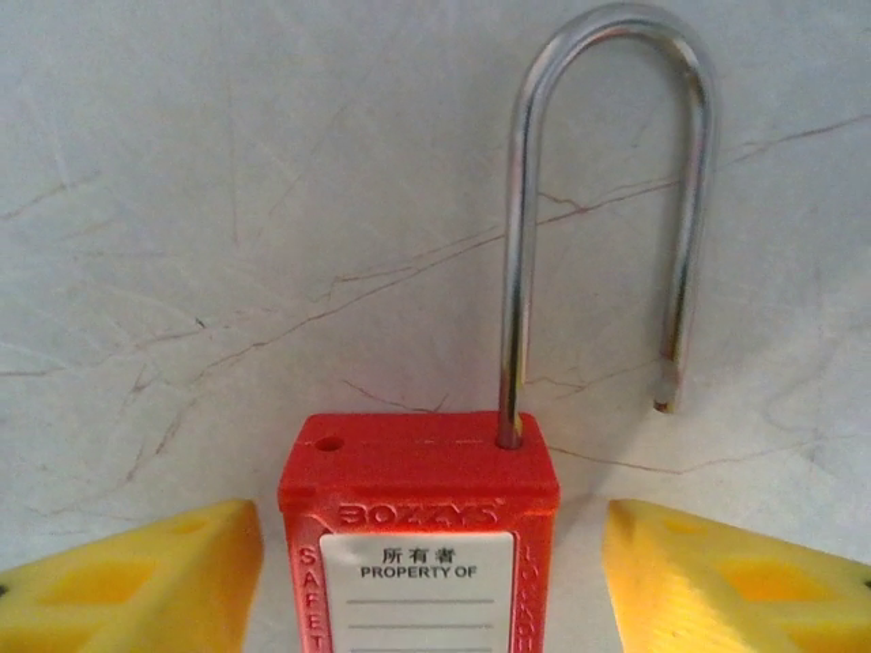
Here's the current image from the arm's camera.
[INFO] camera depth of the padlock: 7.3 centimeters
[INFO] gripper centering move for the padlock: 0.2 centimeters to the left, 1.7 centimeters up
